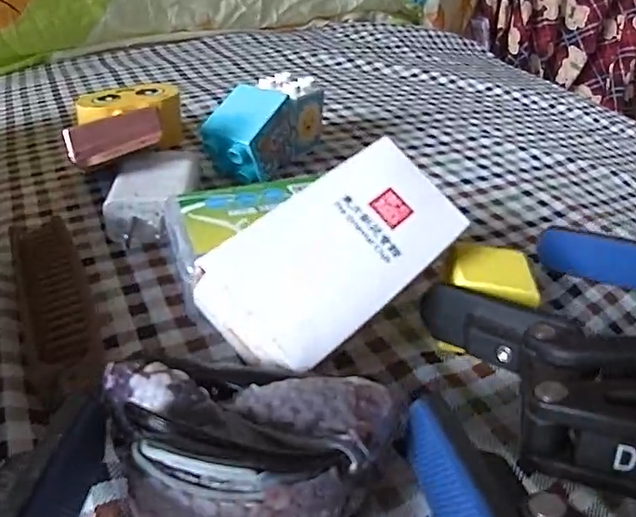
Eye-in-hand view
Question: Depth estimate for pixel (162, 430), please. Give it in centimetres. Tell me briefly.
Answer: The depth of pixel (162, 430) is 9.9 cm.

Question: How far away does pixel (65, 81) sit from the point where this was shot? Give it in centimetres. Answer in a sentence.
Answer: From the look of it, pixel (65, 81) is 40.2 cm from the camera.

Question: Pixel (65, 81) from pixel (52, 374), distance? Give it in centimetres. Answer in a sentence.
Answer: The segment joining pixel (65, 81) and pixel (52, 374) has a length of 35.5 cm.

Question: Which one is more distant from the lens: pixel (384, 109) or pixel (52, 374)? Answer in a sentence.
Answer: Looking at pixel (384, 109) and pixel (52, 374), the one further back is pixel (384, 109).

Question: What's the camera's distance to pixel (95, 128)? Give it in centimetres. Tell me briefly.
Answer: Pixel (95, 128) sits 19.8 cm from the camera.

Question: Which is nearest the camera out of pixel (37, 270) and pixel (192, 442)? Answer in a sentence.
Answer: In this photo, of pixel (37, 270) and pixel (192, 442), the one closer to the camera is pixel (192, 442).

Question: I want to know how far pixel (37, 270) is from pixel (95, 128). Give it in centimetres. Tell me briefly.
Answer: Between pixel (37, 270) and pixel (95, 128), the distance is 6.4 cm.

